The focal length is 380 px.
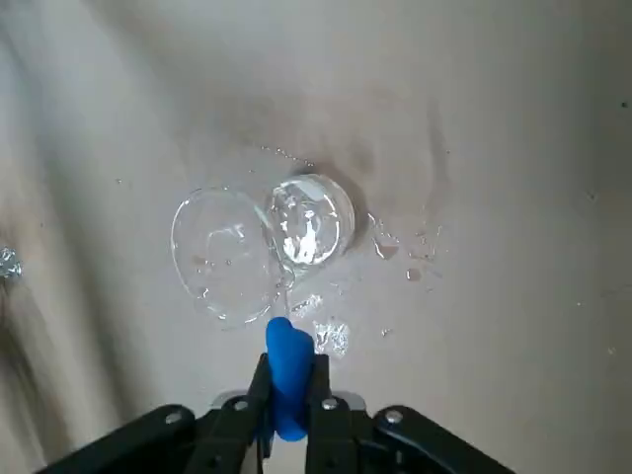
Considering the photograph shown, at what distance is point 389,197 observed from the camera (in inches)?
12.18

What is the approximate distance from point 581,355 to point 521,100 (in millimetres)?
183

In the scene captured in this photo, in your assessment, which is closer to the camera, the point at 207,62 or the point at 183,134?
the point at 207,62

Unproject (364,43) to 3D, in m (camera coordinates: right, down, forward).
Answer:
(0.036, -0.149, 0.290)

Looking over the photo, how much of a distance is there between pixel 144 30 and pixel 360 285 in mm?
338

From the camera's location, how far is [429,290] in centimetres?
31.1

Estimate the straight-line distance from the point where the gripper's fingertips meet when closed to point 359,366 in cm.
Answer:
22.1

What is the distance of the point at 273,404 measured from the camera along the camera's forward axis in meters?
0.127

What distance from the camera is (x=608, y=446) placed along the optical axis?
0.276 metres

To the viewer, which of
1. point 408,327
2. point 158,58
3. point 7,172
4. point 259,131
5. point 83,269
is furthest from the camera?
point 7,172

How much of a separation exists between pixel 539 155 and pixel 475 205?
5.2cm

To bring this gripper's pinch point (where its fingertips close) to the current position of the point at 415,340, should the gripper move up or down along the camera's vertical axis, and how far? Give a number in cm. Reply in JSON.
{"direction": "down", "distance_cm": 3.3}

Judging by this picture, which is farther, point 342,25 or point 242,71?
point 242,71

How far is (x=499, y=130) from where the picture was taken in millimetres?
261

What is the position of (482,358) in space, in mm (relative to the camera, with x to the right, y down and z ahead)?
(132, 96, 304)

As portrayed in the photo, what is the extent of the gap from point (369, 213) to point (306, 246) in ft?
0.224

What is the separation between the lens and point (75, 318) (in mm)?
585

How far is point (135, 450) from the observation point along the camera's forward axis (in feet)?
0.296

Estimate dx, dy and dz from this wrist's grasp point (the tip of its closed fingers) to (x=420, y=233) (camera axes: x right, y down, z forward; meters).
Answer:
(0.090, -0.059, 0.148)

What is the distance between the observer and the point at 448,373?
12.63 inches

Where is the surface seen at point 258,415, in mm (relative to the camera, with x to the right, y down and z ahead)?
(-17, 50, 107)

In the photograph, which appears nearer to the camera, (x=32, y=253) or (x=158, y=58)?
(x=158, y=58)

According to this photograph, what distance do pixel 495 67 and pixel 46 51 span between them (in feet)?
1.689

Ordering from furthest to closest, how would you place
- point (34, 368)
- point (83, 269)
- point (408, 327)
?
point (34, 368) → point (83, 269) → point (408, 327)

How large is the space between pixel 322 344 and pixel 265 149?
19.5 cm

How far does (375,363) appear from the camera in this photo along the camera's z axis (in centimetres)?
35.2

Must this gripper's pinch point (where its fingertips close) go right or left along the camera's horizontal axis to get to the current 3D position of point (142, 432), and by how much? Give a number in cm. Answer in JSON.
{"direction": "left", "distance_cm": 3.6}
